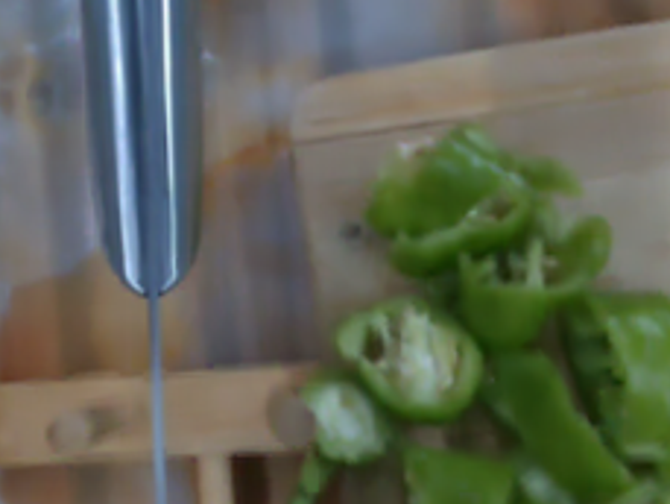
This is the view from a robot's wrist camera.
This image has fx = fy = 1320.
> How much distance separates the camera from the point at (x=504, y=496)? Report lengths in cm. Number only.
33.0
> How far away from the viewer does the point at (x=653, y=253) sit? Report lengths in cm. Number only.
35.7
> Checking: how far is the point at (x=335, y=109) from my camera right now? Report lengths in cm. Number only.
35.6
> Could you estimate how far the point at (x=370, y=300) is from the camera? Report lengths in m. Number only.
0.350
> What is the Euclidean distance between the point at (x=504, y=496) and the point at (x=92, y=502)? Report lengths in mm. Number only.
111
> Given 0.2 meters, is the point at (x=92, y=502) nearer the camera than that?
No
